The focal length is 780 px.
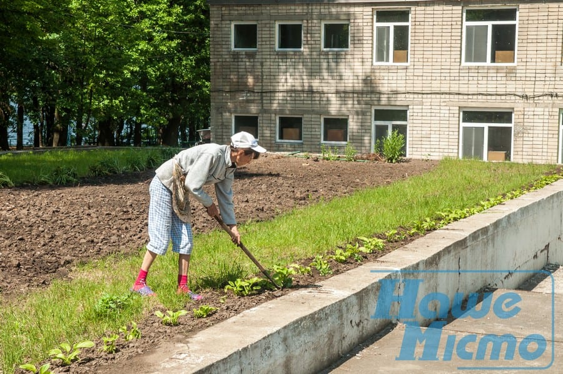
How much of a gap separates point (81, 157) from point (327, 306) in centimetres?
1384

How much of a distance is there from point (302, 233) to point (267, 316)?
12.5ft

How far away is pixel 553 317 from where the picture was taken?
7898 millimetres

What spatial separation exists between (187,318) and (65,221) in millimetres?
5063

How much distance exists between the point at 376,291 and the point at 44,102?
3074 centimetres

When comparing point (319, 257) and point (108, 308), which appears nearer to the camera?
point (108, 308)

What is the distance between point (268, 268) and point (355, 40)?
19660 millimetres

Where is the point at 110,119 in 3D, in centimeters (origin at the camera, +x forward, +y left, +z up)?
(3819, 839, 333)

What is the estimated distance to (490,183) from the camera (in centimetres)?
1456

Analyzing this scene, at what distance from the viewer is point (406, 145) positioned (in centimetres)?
2562

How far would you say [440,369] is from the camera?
5.51 m

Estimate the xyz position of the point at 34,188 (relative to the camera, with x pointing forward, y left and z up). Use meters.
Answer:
(12.95, 4.12, -0.03)

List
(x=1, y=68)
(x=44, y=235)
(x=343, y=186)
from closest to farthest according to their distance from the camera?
(x=44, y=235), (x=343, y=186), (x=1, y=68)

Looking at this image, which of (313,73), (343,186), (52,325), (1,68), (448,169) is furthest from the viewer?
(1,68)

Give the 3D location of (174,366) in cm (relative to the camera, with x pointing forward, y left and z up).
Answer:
(406, 56, -94)

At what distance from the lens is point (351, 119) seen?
85.3ft

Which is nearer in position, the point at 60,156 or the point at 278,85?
the point at 60,156

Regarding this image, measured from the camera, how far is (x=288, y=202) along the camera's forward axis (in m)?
12.1

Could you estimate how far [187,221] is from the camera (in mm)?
6363

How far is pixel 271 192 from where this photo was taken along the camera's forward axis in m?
13.1

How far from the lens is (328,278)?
21.6ft

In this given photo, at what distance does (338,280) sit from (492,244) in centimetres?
373

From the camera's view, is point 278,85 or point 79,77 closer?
point 278,85
